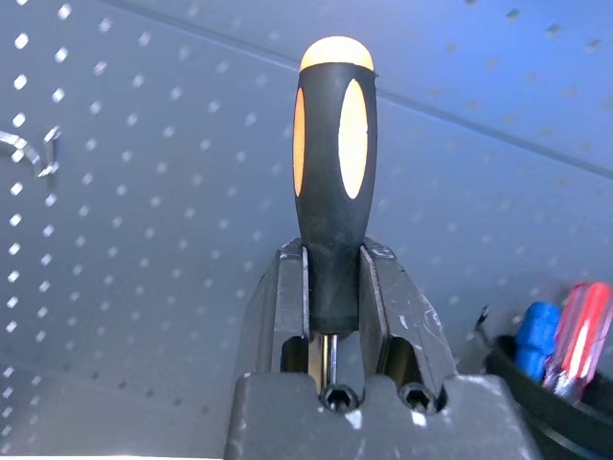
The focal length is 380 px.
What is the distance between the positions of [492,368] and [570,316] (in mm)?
71

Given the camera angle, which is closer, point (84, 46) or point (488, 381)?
point (488, 381)

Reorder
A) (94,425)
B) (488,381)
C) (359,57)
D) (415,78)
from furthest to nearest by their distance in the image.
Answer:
1. (94,425)
2. (415,78)
3. (359,57)
4. (488,381)

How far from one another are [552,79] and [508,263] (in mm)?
116

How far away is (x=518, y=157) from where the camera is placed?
0.230 meters

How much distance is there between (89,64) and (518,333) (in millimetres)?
313

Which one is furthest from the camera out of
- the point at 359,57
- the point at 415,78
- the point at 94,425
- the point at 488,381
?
the point at 94,425

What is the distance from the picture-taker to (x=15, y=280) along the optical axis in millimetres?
284

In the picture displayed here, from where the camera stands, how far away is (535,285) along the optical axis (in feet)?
0.847

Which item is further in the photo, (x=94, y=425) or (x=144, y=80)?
(x=94, y=425)

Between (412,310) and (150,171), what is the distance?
0.693 ft

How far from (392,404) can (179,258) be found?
0.232 meters

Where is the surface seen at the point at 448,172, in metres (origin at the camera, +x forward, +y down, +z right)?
(0.236, -0.036, 0.091)

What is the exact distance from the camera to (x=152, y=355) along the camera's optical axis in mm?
300

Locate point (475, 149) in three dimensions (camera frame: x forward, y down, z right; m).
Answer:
(0.230, -0.049, 0.105)

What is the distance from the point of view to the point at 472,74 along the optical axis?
0.216 meters

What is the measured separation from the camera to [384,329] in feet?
0.274

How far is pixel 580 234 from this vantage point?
0.244 meters

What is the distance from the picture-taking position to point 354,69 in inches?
4.26

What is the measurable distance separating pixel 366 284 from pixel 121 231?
0.711 feet

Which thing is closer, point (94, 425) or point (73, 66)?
point (73, 66)

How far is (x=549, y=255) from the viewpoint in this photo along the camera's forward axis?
0.822ft

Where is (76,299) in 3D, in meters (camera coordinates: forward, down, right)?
(0.287, 0.053, -0.174)
